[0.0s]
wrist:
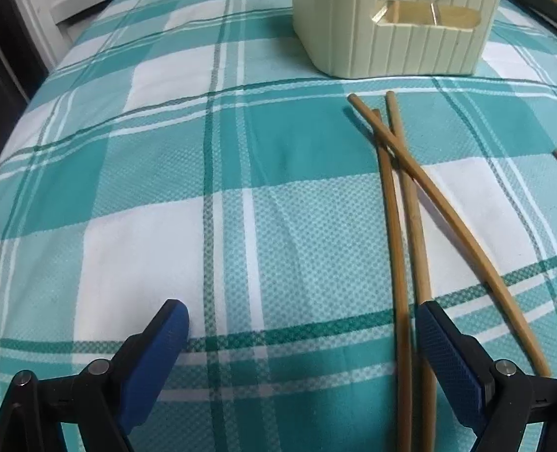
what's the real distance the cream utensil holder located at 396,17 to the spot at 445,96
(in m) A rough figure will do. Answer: 0.07 m.
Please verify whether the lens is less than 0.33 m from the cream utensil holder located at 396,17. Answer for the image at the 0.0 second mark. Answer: Yep.
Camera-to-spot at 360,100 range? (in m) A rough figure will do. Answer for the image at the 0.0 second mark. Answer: 0.18 m.
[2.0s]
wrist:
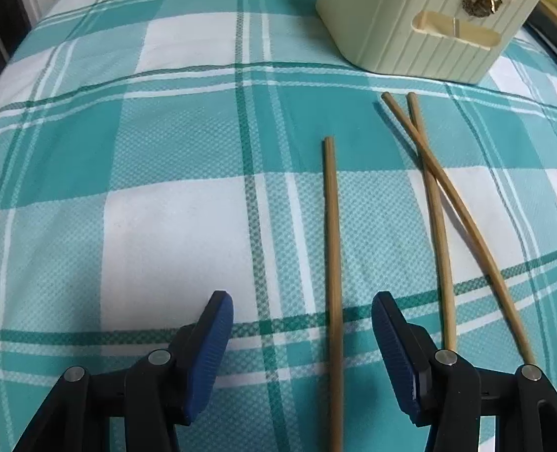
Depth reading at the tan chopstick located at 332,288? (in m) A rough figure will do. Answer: 0.14 m.
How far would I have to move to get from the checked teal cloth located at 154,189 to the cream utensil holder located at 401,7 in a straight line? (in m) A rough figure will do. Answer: 0.19 m.
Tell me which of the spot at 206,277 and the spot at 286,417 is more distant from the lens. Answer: The spot at 206,277.
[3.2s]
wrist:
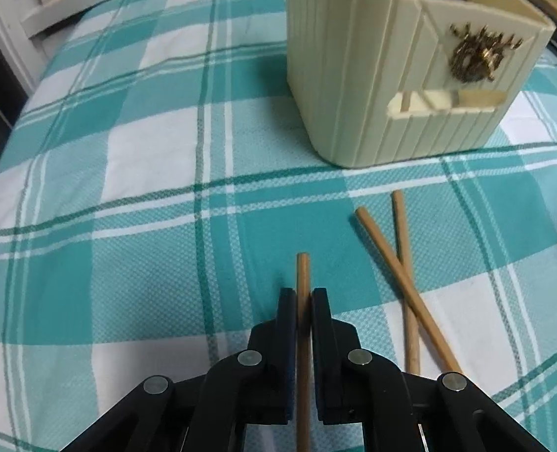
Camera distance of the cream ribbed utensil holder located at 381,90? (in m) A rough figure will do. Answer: 0.14 m.
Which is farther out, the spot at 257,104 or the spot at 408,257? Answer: The spot at 257,104.
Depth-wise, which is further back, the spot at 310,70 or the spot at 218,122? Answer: The spot at 218,122.
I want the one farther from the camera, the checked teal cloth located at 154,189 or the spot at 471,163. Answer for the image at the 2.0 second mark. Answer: The spot at 471,163.
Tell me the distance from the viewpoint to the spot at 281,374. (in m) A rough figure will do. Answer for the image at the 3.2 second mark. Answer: 0.07 m.
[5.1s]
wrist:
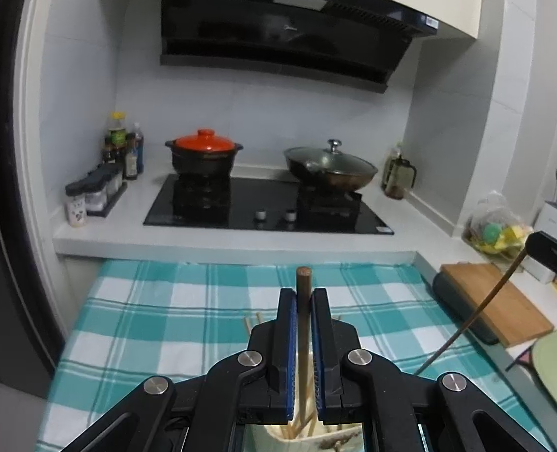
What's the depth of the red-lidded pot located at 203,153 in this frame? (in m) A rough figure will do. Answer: 0.85 m.
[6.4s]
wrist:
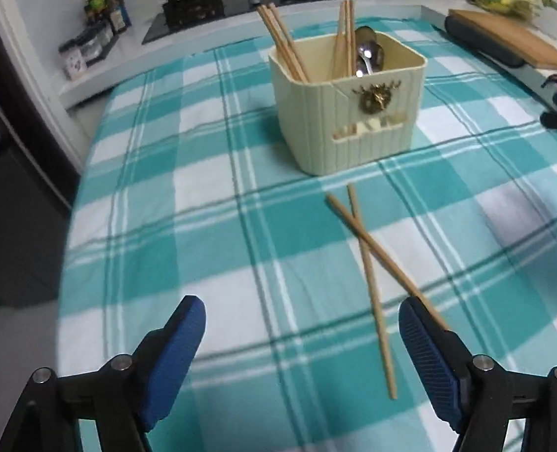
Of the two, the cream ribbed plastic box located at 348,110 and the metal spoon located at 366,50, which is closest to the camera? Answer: The cream ribbed plastic box.
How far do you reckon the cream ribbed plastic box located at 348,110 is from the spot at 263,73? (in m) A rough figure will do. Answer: 0.32 m.
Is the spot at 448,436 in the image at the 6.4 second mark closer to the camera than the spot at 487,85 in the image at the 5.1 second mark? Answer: Yep.
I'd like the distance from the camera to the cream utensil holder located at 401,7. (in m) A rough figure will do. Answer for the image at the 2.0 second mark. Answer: 0.15 m.
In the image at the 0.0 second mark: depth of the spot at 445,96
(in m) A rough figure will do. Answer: 0.19 m.
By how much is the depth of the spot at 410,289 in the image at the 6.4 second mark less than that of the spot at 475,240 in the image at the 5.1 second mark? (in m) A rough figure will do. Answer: 0.63 m.
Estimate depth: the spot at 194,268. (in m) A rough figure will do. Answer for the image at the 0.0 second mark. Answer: 0.14 m.
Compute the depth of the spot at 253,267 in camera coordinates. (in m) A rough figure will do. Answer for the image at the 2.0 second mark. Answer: 0.14 m.
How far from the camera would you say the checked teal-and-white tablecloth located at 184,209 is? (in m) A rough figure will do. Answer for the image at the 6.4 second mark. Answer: 0.35 m.
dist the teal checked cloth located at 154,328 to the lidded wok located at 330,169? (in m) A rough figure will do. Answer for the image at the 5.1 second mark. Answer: 0.64 m.
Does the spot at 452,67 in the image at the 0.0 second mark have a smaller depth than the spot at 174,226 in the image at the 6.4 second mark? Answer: Yep.
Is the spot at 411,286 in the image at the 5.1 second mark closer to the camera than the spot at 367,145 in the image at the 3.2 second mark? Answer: Nope.
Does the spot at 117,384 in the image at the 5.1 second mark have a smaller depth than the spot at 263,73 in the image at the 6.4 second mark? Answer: Yep.
